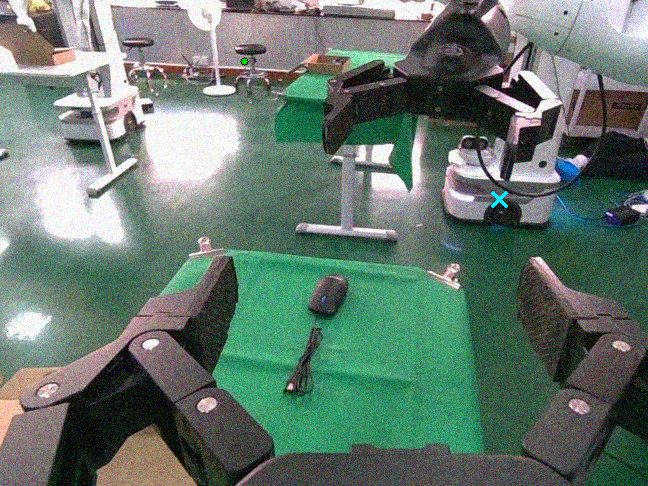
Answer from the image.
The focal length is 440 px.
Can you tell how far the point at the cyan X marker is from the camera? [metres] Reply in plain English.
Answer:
The camera is separated from the point at the cyan X marker by 2.32 m.
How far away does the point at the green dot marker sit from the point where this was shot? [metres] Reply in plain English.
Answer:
The distance between the lens and the point at the green dot marker is 5.32 m.
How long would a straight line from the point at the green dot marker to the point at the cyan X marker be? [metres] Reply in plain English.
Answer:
The vector from the point at the green dot marker to the point at the cyan X marker has a length of 4.03 m.
